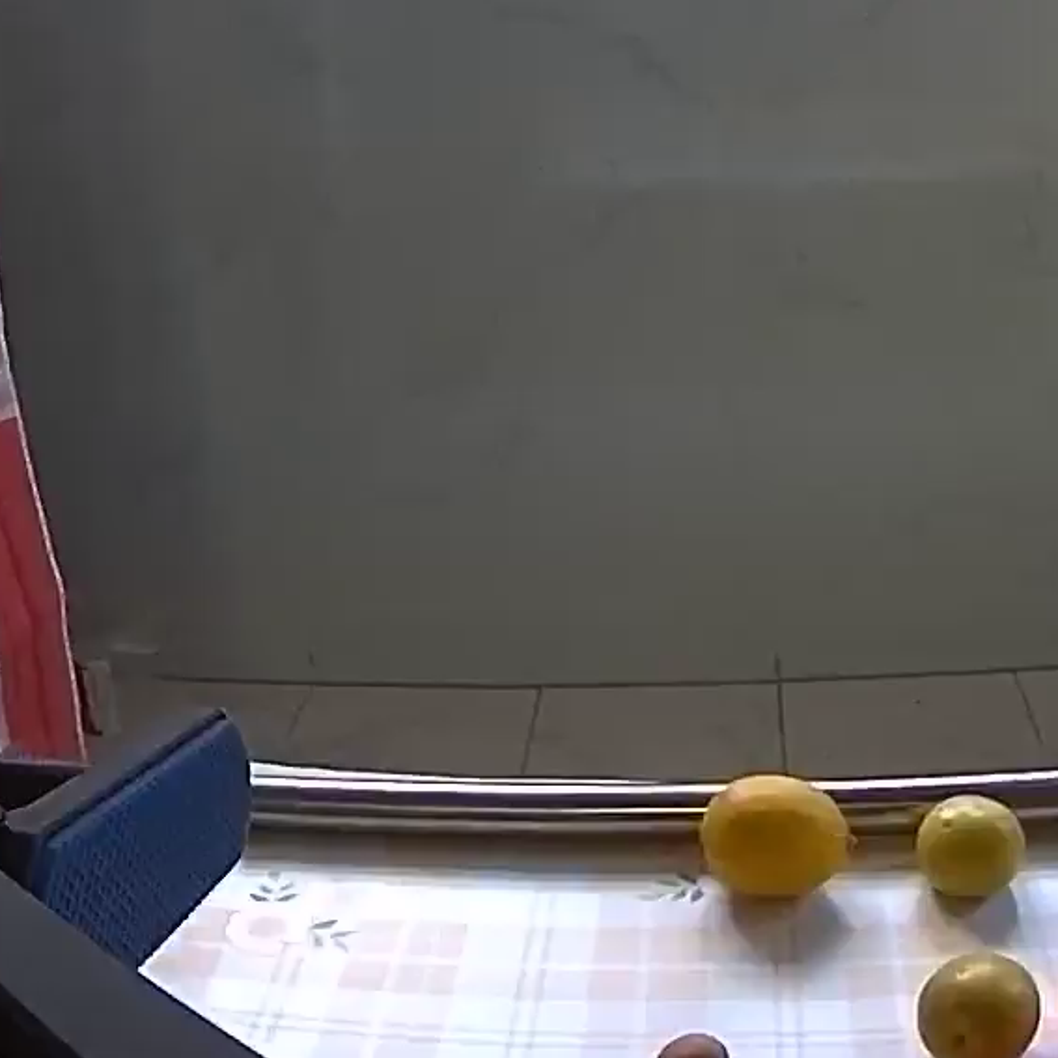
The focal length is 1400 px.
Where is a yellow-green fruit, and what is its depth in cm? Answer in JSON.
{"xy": [775, 838], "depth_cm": 57.2}
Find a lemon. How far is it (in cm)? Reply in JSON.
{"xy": [982, 1006], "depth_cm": 46.6}
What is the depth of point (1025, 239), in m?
1.553
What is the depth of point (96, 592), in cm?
170.2
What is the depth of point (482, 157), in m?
1.540
